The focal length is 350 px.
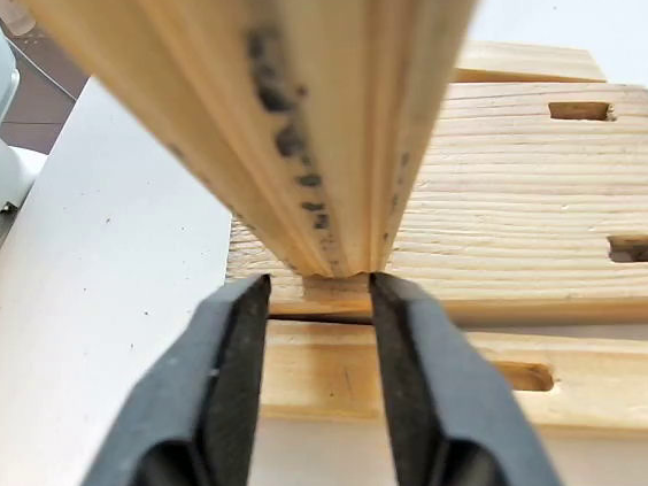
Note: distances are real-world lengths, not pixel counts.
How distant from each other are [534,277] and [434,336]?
0.265 feet

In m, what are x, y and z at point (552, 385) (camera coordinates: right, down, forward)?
(0.076, 0.048, 0.113)

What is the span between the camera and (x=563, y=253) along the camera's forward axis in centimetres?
12.8

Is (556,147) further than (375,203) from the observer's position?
Yes

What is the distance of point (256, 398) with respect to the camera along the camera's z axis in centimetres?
7.9

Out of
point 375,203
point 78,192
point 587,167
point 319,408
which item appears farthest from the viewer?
point 78,192

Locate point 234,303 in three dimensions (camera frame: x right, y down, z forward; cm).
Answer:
(-1.9, 1.3, 7.6)

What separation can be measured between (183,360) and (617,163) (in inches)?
6.99

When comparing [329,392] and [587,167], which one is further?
[587,167]

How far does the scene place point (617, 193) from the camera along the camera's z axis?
13.7 centimetres

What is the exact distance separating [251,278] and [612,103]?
0.19 meters

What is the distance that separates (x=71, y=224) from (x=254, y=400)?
0.17 m

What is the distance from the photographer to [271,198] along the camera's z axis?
6.4 centimetres

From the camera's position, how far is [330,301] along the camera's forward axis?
0.380 feet

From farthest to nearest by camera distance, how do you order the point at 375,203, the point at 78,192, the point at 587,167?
1. the point at 78,192
2. the point at 587,167
3. the point at 375,203

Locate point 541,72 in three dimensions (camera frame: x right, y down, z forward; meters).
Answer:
(0.122, -0.095, 0.198)

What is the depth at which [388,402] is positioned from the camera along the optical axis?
7.6 centimetres

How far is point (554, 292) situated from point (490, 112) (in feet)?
0.30

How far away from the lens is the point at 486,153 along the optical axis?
15.3cm

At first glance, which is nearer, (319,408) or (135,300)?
(319,408)

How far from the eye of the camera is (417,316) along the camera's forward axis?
0.229 feet

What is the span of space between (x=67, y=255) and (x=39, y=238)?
0.02m

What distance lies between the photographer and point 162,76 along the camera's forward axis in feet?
0.14
